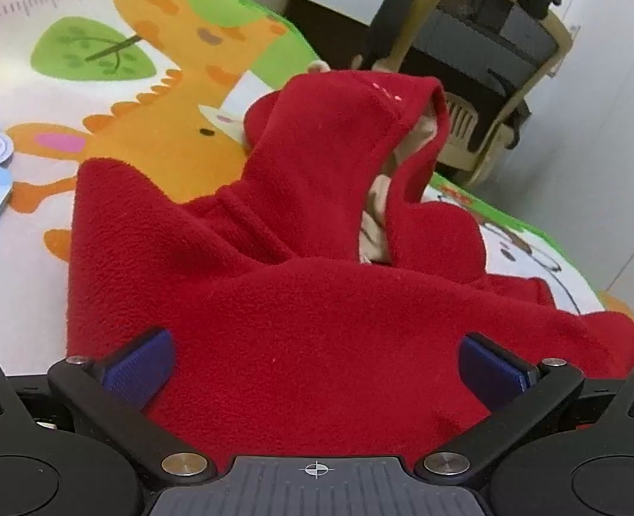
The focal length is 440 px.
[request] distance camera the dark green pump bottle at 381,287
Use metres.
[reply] no dark green pump bottle in this image
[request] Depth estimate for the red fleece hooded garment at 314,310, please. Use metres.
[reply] ~0.160 m
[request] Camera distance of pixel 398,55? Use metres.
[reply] ~0.968 m
